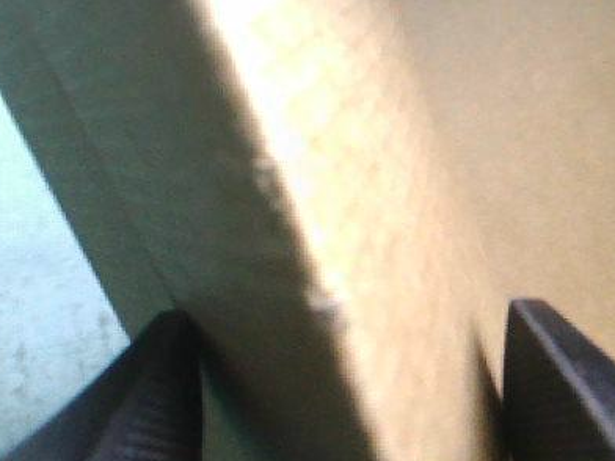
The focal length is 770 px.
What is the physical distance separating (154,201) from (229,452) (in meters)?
0.05

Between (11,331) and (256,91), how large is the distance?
261 millimetres

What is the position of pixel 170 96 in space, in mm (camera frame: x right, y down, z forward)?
(-16, -16, 90)

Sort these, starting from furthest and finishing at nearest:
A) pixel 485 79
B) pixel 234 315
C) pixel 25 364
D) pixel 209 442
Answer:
pixel 25 364 → pixel 485 79 → pixel 209 442 → pixel 234 315

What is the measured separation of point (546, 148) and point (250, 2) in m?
0.13

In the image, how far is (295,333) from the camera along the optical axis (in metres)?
0.09

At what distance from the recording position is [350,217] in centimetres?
9.5

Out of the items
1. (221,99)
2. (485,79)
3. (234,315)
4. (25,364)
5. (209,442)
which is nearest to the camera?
(221,99)

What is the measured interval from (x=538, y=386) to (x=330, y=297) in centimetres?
3.3

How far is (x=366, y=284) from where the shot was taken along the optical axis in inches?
3.71

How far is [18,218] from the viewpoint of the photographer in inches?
13.31

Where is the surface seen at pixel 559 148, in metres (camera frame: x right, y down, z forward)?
(0.066, -0.022, 0.200)

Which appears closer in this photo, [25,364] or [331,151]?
[331,151]

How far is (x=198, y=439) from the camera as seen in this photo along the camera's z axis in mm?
115

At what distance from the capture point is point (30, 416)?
0.988 ft

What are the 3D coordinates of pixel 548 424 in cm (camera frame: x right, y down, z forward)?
(3.0, 2.4, 9.9)

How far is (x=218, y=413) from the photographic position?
5.02 inches

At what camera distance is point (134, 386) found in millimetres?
95

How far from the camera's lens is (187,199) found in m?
0.10

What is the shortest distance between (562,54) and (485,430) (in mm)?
114

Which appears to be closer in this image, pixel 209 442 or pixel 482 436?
pixel 482 436

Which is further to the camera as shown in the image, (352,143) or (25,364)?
(25,364)
